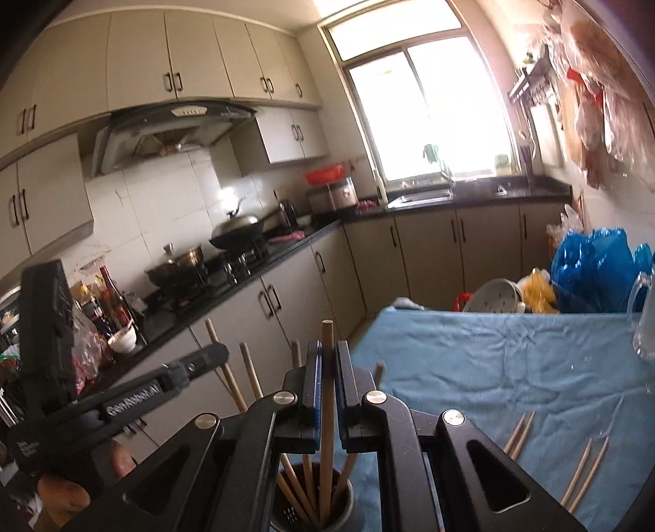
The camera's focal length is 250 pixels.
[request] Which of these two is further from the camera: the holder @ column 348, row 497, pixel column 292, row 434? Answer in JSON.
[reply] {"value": "holder @ column 348, row 497"}
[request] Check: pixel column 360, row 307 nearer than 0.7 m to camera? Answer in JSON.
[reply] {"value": false}
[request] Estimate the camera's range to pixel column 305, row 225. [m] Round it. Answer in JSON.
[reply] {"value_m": 1.67}
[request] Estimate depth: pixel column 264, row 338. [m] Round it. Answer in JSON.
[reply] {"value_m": 1.08}
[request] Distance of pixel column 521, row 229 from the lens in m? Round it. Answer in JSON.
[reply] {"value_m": 0.99}
